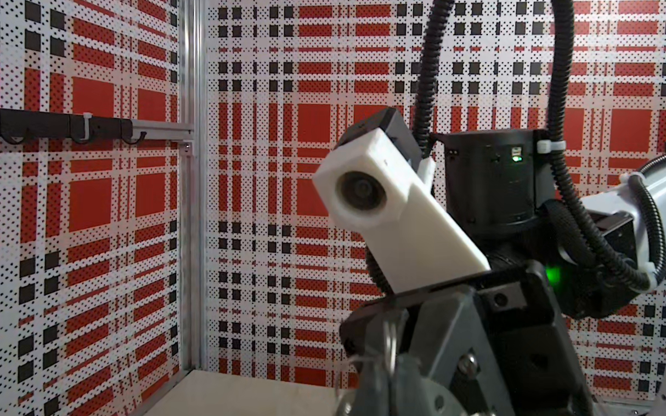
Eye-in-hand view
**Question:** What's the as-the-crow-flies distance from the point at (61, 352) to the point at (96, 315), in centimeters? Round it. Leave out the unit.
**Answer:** 6

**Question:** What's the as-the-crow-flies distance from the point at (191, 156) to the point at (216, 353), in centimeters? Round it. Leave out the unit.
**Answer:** 40

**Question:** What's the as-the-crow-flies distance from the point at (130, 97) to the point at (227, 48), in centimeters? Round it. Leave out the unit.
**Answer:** 21

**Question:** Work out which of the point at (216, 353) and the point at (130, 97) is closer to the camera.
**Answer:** point at (130, 97)

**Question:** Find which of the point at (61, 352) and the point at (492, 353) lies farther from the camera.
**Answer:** point at (61, 352)

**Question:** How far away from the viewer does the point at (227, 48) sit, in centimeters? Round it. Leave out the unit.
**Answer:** 77

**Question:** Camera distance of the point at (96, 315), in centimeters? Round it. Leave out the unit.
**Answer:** 68

